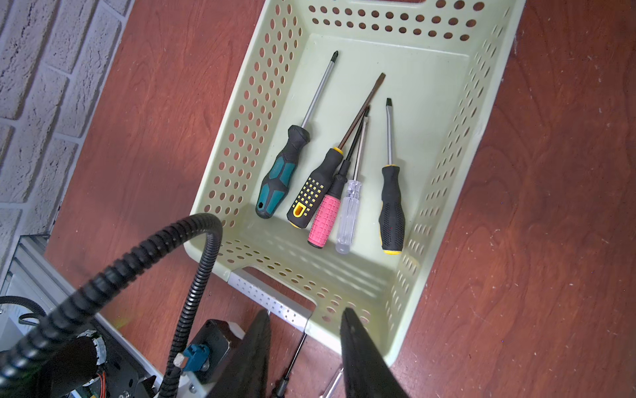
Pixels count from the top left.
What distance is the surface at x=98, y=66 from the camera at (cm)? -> About 50 cm
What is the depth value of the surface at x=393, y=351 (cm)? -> About 15 cm
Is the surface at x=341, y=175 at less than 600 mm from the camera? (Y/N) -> Y
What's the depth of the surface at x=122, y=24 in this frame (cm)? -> About 51 cm
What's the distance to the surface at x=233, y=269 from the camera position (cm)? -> About 21 cm
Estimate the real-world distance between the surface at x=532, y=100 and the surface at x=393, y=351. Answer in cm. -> About 25 cm
